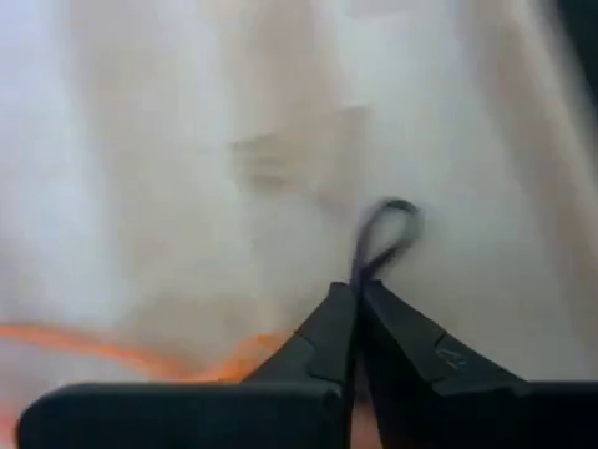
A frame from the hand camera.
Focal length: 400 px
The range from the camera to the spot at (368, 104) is 0.113 m.
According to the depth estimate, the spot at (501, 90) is 0.109 m from the camera.
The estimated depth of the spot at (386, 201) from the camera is 0.110 m.
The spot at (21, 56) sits 0.127 m from the camera.
